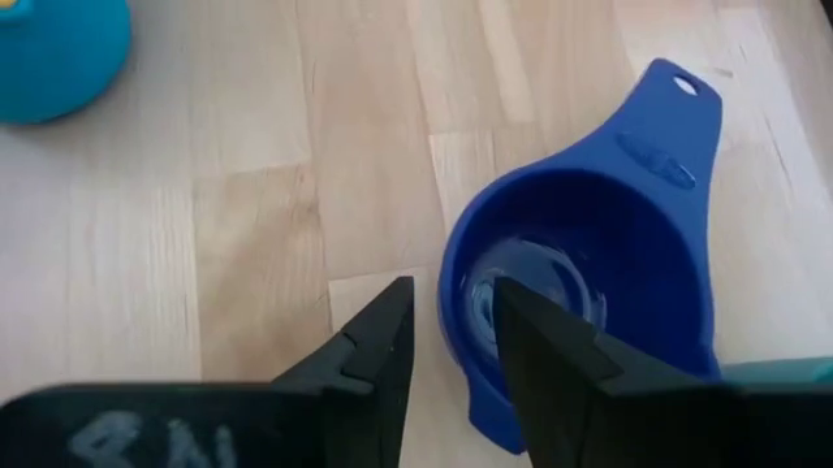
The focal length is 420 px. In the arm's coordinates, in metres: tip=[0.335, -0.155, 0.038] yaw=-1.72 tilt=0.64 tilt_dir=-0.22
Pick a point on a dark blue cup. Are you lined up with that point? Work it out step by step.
Dark blue cup: pixel (599, 272)
Spot straight below the gripper: (436, 319)
Error right in the picture ≈ 0.055 m
Error up in the picture ≈ 0.015 m
Picture right, in the arm's axes = (cos(yaw), sin(yaw)) = (cos(-1.72), sin(-1.72)) = (-0.149, -0.989)
Picture up, in the arm's axes = (-sin(yaw), cos(yaw)) = (0.989, -0.149)
Move = error right × picture right + error up × picture up = 0.055 × (-0.149, -0.989) + 0.015 × (0.989, -0.149) = (0.007, -0.057) m
Target = tip + move = (0.335, -0.155) + (0.007, -0.057) = (0.342, -0.212) m
Distance to move = √(0.007² + (-0.057)²) = 0.057 m
Lined up (within 0.02 m)? 0.057 ≥ 0.02, so no
